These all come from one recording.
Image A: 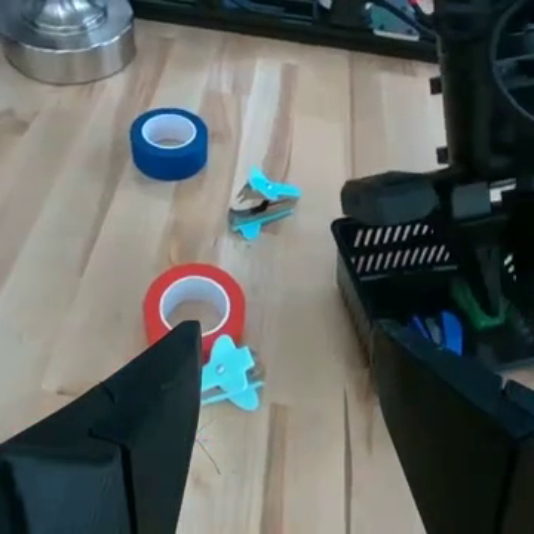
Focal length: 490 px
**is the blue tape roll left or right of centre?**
Left.

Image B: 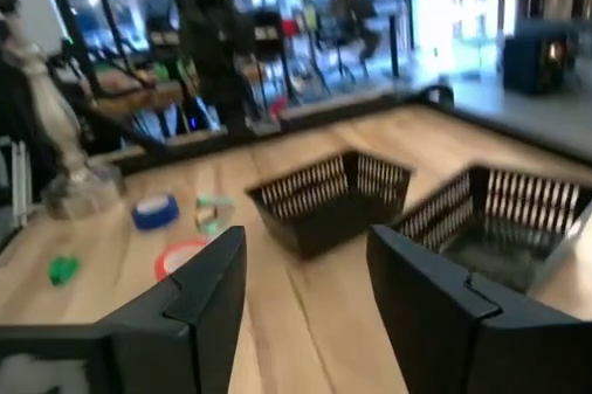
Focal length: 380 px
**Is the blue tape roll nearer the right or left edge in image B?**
Left.

